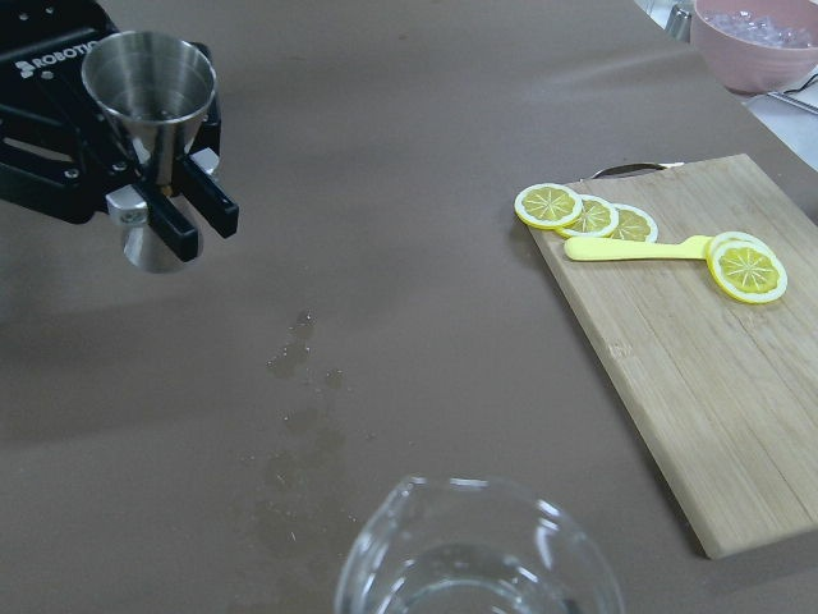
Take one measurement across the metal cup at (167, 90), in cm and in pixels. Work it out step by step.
True size ~ 4.6 cm
Opposite edges: (114, 126), (210, 63)
Size in pixels = sqrt((210 - 114)**2 + (126 - 63)**2) = 115 px
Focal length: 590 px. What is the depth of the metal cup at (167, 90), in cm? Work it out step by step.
Depth = focal length * true size / size in pixels = 590 * 4.6 / 115 = 23.6 cm
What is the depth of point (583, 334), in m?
0.460
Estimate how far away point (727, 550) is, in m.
0.341
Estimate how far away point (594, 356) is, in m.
0.446
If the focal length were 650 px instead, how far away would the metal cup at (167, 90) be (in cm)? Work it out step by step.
Depth = focal length * true size / size in pixels = 650 * 4.6 / 115 = 26.0 cm
